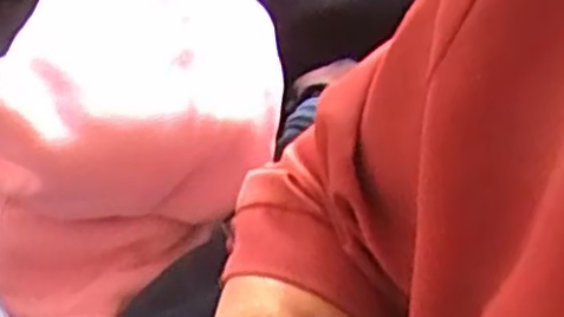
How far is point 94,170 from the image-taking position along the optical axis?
487 mm

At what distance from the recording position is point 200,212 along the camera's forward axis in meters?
0.557

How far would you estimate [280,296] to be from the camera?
356mm

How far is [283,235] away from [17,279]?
9.66 inches

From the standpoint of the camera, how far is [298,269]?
0.365m

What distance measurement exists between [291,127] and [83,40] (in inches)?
6.25

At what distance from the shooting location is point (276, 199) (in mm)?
389

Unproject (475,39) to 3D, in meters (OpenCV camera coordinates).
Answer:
(0.058, -0.037, 0.267)

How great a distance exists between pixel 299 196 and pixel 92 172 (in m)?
0.159

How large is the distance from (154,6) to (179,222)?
0.492ft

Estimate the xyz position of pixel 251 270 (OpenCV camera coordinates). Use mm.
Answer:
(-15, 49, 374)

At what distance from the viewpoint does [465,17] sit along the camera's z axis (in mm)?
269

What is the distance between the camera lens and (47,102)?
477 millimetres

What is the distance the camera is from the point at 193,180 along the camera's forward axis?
534 mm

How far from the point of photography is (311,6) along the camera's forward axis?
661 mm

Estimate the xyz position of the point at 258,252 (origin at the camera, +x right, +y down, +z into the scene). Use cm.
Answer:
(-1.2, 4.2, 37.6)
